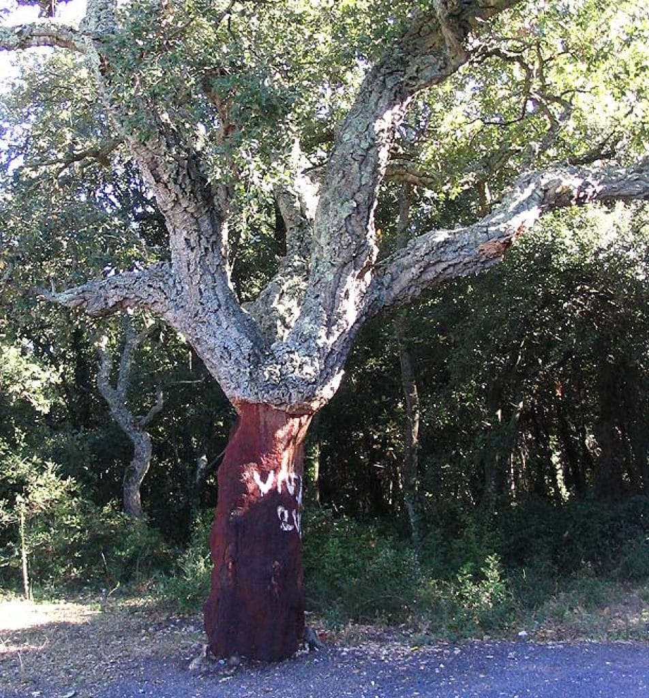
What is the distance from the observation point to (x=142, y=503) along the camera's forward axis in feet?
48.3

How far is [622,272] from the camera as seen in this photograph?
10250mm

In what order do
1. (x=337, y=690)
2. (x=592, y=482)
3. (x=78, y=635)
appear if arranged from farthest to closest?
1. (x=592, y=482)
2. (x=78, y=635)
3. (x=337, y=690)

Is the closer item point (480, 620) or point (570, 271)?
point (480, 620)

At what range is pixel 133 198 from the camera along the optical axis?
13.2m

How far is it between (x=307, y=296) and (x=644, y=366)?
6774 mm

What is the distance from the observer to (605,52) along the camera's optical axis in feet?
25.8

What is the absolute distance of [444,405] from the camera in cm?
1215

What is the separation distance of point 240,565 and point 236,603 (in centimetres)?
30

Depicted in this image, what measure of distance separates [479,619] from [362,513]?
7366 millimetres

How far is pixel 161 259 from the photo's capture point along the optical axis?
38.5ft

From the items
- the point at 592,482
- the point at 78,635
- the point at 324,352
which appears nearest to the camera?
the point at 324,352

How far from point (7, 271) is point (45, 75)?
431 centimetres

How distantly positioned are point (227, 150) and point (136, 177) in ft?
25.7

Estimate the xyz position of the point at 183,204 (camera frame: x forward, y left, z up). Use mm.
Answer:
(6820, 1278, 1315)

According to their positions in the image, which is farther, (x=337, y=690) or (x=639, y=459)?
(x=639, y=459)

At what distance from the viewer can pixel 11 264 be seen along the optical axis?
29.3ft

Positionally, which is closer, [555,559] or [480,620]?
[480,620]

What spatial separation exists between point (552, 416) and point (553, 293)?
374cm

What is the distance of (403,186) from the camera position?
1153 centimetres

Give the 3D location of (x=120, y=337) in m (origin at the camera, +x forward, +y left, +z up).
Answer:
(13.95, 3.79, 0.21)

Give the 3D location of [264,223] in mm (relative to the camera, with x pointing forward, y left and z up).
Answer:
(12438, 999, 2071)

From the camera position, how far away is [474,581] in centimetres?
898
